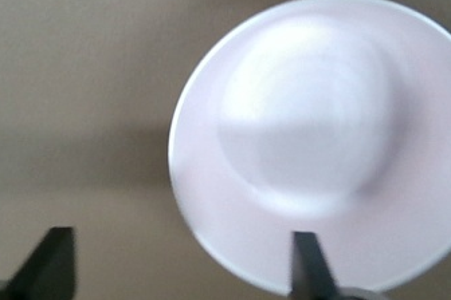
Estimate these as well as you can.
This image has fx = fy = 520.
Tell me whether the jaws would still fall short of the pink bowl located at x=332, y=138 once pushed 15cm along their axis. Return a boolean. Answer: False
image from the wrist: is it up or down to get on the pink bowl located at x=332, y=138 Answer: Up
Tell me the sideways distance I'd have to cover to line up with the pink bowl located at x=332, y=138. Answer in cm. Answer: Right by 6.1cm
